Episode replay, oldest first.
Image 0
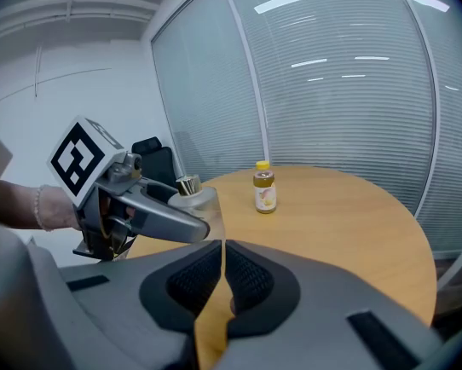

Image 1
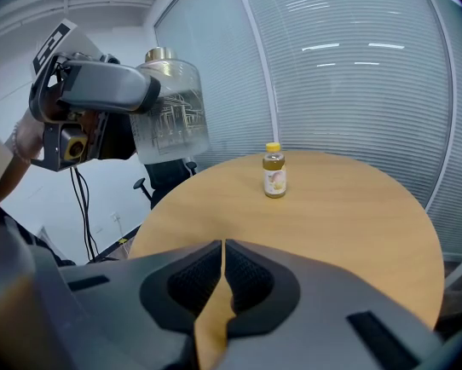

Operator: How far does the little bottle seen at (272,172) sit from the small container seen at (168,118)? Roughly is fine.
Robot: roughly 33 cm
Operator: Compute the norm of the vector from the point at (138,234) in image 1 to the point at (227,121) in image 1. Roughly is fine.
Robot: roughly 95 cm
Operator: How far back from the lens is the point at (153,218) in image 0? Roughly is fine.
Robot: roughly 11 cm
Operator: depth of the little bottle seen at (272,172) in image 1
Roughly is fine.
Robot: roughly 36 cm
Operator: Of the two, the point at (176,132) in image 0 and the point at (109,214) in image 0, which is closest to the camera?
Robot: the point at (109,214) in image 0
